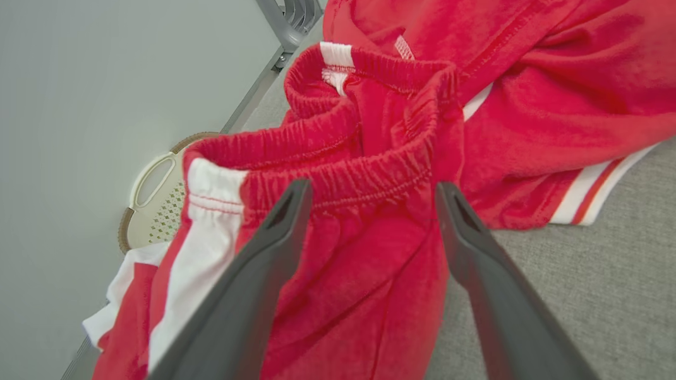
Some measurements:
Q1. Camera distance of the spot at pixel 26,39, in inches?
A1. 14.5 in.

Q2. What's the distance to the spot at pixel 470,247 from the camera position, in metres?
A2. Roughly 0.074 m from the viewpoint.

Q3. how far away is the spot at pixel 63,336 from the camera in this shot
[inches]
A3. That's 19.7 in.

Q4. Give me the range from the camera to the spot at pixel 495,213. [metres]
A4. Estimated at 0.133 m.

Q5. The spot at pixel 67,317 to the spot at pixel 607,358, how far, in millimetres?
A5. I get 666 mm.

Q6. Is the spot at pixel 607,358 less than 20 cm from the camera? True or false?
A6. True.

